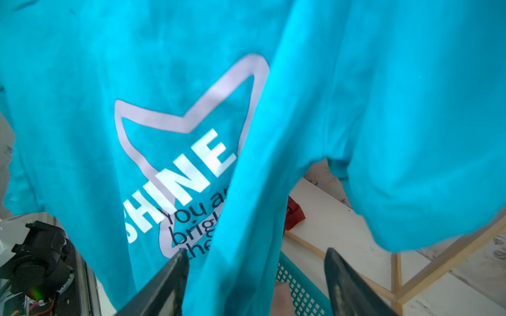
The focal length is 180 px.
**Question:** Give the straight-line distance between the turquoise t-shirt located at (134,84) and the tool tip. Measure in meters. Answer in JSON.
**Answer:** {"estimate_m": 0.136}

**Question:** Distance the end effector must still advance to come level with the teal basket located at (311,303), in meters? Answer in JSON.
**Answer:** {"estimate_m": 0.122}

**Question:** Sideways and up-down adjustment to point the claw at the teal basket, in meters? Answer in JSON. Count right and up as positive.
**Answer:** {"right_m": 0.105, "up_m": -0.292}

